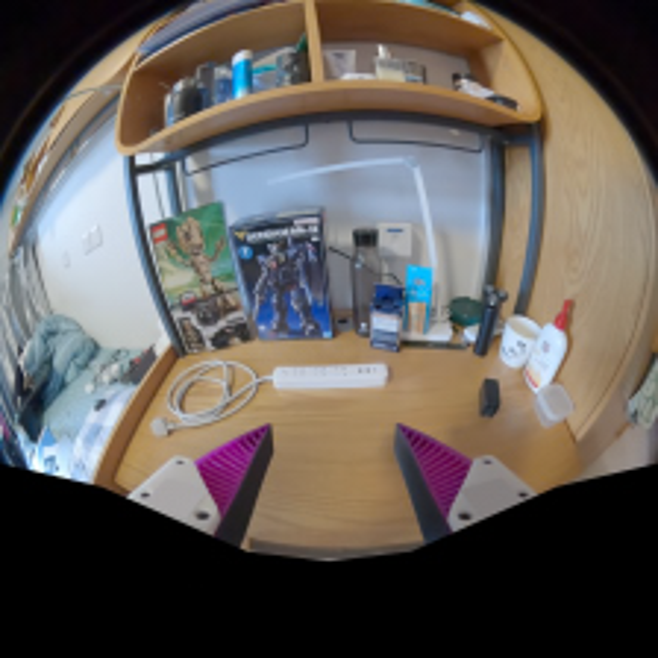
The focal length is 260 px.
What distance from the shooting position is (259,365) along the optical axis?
566 mm

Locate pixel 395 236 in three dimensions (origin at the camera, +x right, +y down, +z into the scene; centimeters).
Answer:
(16.0, -22.5, 58.9)

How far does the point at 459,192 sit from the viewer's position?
0.555 meters

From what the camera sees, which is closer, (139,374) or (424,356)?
(424,356)

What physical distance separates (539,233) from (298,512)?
68.3 cm

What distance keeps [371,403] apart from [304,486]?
0.193 metres

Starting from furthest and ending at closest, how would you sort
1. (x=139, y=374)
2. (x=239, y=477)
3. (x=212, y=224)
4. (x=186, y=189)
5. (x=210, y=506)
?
(x=139, y=374) > (x=186, y=189) > (x=212, y=224) > (x=239, y=477) > (x=210, y=506)

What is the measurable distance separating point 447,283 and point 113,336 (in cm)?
143.3

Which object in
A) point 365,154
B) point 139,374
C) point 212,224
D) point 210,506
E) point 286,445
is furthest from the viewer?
point 139,374

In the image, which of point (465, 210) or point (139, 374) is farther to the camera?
point (139, 374)

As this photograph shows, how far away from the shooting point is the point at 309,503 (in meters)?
0.300

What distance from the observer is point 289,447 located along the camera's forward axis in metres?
0.385

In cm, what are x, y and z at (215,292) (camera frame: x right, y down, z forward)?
(-27.0, -8.5, 56.5)

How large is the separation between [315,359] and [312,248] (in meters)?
0.241

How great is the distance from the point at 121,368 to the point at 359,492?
3.370 ft

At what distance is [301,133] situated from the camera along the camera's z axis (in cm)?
50.1

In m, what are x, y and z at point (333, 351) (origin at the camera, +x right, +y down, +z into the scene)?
(0.009, 0.052, 0.590)

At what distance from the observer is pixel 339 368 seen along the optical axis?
49.9 centimetres

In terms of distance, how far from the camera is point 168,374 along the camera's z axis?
0.556 m

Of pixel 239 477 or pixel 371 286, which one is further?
pixel 371 286

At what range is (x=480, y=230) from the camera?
60.4 cm

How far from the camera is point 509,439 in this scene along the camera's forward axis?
329mm

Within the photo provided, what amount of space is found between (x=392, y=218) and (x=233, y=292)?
1.450ft
